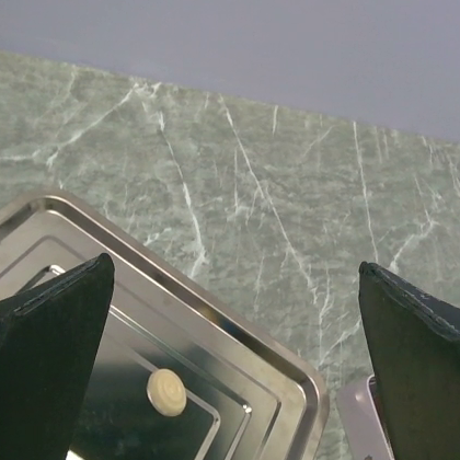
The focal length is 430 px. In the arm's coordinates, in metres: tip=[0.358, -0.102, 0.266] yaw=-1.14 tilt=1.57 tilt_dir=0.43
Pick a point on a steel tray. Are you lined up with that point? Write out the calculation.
Steel tray: at (251, 421)
Spot straight below the gripper: (111, 427)
Offset right in the picture ≈ 0.117 m
Offset up in the picture ≈ 0.018 m
Picture right, in the arm's axes = (cos(yaw), sin(yaw)) = (cos(-1.14), sin(-1.14)) = (0.418, -0.909)
Picture up, in the arm's axes = (-sin(yaw), cos(yaw)) = (0.909, 0.418)
Move = offset right · picture right + offset up · picture up = 0.117 · (0.418, -0.909) + 0.018 · (0.909, 0.418) = (0.065, -0.099) m
Goal = tip + move = (0.358, -0.102) + (0.065, -0.099) = (0.423, -0.201) m
Distance to move = √(0.065² + (-0.099)²) = 0.118 m
Lined up (within 0.02 m)? 0.118 ≥ 0.02, so no
